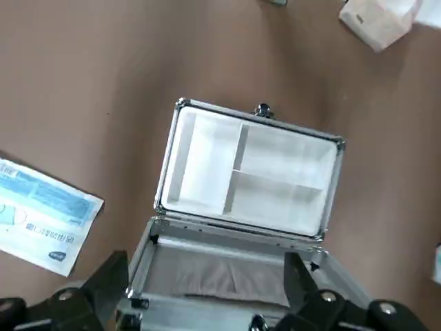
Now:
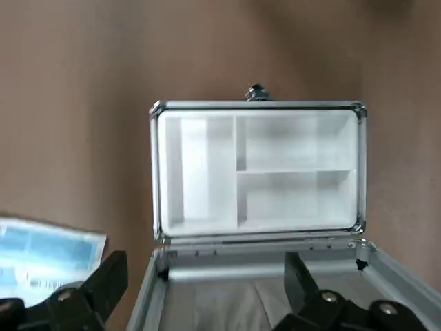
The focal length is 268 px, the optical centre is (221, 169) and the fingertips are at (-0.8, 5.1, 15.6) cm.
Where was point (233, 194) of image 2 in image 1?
[224, 188]
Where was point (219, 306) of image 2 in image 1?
[197, 270]
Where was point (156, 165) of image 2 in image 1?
[169, 148]
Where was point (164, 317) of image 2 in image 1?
[151, 270]
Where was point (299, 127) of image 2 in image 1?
[290, 146]
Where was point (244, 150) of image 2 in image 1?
[242, 154]
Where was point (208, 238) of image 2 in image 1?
[197, 217]
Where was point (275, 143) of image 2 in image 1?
[268, 154]
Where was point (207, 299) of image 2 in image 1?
[188, 263]
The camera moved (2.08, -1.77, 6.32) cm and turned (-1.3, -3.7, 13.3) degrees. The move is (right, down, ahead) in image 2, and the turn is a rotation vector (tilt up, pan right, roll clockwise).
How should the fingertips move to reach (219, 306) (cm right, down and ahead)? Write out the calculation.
In image 1: (197, 270)
Lens distortion: small
Corrected for the turn = (197, 270) rotated by (1.3, 3.7, -13.3) degrees = (237, 264)
Shift in y = 264 − 306 = -42 px
Pixels from centre = 264 − 169 = 95 px
Depth = (focal length × move down − pixels from centre × move ahead) ÷ shift = (268 × (-1.77) − 95 × 6.32) ÷ (-42) = (-474.36 − 600.4) ÷ (-42) = -1074.76 ÷ (-42) = 25.6 cm
Right of the camera ≈ -0.2 cm
Down from the camera ≈ 13.3 cm
Offset = (right, down, depth) − fingertips = (-0.2, 13.3, 25.6) − (-0.8, 5.1, 15.6) = (0.6, 8.2, 10.0) cm
If I closed now, would that point be between the fingertips? no
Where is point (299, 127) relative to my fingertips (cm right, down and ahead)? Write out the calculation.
In image 1: (290, 146)
Lens distortion: small
Corrected for the turn = (290, 146) rotated by (1.3, 3.7, -13.3) degrees = (301, 122)
Shift in y = 122 − 127 = -5 px, too small to triangulate
Estimated depth ≈ 34.3 cm
Right of the camera = (x − centre x) × depth ÷ focal length = (299 − 221) × 34.3 ÷ 268 = 10.0 cm
Down from the camera = (y − centre y) × depth ÷ focal length = (127 − 169) × 34.3 ÷ 268 = -5.4 cm
Offset = (right, down, depth) − fingertips = (10.0, -5.4, 34.3) − (-0.8, 5.1, 15.6) = (10.8, -10.5, 18.7) cm
If I closed now, would that point be between the fingertips? no
